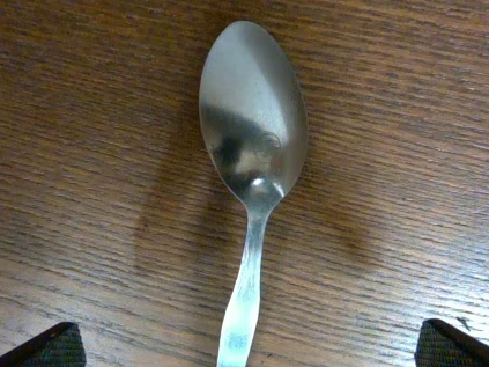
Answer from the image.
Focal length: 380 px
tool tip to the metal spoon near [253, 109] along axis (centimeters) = 2
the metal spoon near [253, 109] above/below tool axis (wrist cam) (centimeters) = 5 up
